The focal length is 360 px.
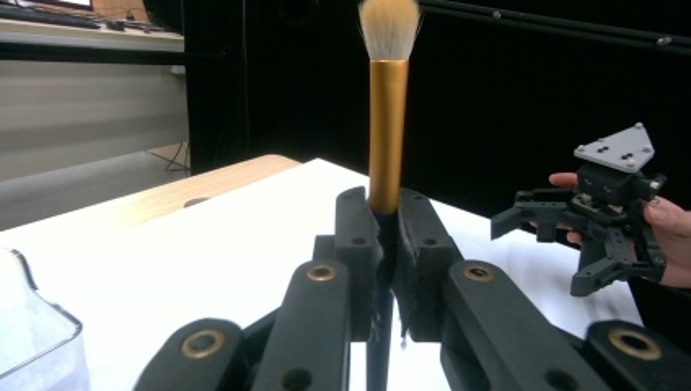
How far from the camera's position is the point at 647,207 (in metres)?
0.322

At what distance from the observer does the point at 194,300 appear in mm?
292

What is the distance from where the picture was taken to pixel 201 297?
0.975ft

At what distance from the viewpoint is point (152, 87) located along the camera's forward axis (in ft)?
5.061

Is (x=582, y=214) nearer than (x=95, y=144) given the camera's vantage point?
Yes

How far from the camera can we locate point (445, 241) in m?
0.075

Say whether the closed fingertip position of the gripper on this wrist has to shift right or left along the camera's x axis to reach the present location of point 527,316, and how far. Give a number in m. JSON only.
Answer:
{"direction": "right", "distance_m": 0.019}

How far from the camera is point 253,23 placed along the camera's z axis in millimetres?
1326

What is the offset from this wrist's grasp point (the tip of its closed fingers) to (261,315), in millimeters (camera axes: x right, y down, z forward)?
(-80, 92, 179)

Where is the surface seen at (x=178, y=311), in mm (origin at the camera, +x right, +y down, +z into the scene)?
(-133, 92, 279)

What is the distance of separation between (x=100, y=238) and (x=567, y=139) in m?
1.113

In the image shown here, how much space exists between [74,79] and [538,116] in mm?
1564

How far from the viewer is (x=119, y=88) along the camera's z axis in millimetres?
1421

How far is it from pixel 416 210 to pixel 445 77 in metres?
1.142

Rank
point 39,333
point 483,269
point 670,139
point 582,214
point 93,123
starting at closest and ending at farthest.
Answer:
point 483,269 → point 39,333 → point 582,214 → point 670,139 → point 93,123

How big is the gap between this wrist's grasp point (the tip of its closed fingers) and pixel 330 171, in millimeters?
507

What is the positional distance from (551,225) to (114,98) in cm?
161.2

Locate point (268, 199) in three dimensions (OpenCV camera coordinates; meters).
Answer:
(-0.105, 0.005, 0.480)

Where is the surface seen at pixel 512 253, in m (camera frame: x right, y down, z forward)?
(0.219, 0.076, 0.463)

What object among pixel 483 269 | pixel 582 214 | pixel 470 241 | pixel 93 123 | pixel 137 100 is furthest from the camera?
pixel 137 100

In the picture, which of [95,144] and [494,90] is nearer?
[494,90]

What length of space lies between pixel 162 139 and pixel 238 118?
0.510 meters

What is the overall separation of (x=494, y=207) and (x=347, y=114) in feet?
2.072

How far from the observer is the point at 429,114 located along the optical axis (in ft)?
3.880

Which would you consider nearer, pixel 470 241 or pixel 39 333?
pixel 39 333

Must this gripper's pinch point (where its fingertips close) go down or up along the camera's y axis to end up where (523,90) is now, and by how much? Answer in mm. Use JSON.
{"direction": "up", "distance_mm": 314}

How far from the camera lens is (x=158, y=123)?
5.407 feet
